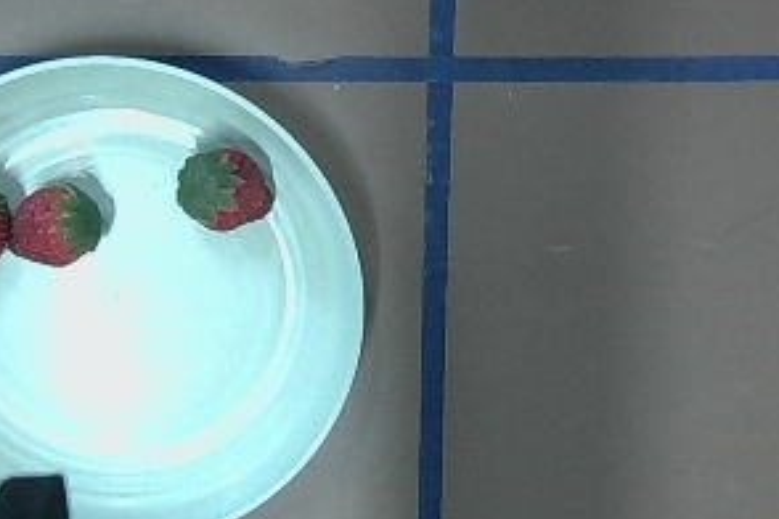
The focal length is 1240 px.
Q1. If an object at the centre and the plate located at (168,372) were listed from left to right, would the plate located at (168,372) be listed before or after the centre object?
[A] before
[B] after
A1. [A]

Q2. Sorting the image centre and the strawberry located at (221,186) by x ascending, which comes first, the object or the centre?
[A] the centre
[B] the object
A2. [B]

